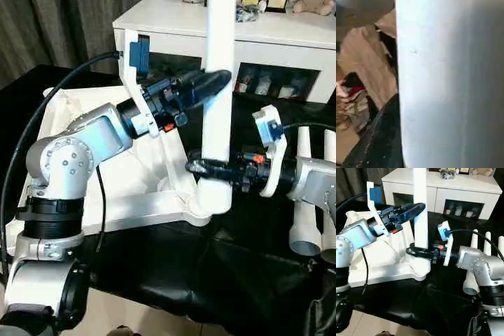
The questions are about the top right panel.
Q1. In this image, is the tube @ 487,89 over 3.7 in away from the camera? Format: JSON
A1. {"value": false}

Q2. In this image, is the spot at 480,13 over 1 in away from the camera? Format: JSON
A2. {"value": true}

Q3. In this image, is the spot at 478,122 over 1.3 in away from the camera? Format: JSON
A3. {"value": true}

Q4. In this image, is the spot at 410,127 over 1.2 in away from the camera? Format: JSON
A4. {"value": true}

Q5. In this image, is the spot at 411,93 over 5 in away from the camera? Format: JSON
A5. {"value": false}

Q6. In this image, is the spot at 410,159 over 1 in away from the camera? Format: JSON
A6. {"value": true}

